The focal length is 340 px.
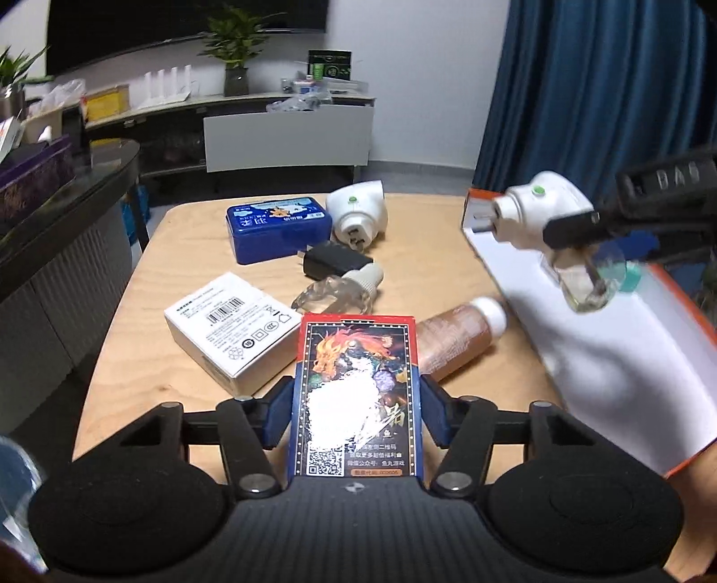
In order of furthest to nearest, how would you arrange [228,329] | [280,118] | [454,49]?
[454,49]
[280,118]
[228,329]

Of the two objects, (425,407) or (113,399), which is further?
(113,399)

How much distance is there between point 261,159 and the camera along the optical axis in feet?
3.553

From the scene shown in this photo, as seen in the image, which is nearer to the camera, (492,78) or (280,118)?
(280,118)

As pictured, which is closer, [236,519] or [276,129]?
[236,519]

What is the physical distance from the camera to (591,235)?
0.134m

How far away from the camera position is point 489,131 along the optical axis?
147.8 centimetres

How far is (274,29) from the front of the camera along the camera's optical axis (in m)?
1.038

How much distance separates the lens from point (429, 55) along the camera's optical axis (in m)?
1.281

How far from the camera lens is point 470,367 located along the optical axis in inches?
8.49

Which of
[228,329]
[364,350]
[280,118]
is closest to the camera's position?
[364,350]

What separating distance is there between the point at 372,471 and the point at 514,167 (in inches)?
65.91

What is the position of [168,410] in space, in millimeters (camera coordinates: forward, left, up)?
(85, 56, -31)

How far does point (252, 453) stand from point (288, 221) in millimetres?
241

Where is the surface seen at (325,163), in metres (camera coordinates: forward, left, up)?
(1.161, 0.118, 0.538)

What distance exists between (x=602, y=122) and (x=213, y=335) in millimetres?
1446

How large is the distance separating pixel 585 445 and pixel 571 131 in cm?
151.5

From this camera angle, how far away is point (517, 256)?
0.343 meters

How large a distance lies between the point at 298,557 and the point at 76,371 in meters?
0.504

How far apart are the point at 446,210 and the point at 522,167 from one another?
4.105 ft

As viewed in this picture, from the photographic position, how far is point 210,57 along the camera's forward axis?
3.481ft

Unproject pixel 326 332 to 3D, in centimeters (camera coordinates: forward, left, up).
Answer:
(16.0, 1.5, -1.2)

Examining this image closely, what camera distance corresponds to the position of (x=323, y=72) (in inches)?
48.03
